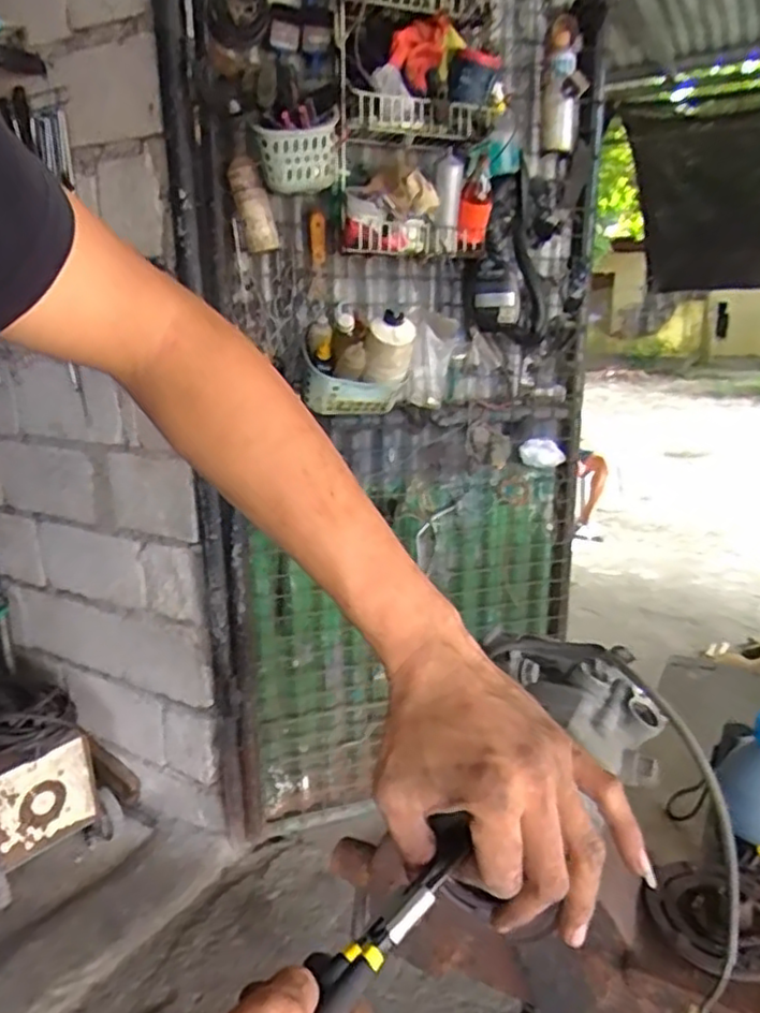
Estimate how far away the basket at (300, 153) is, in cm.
135.0
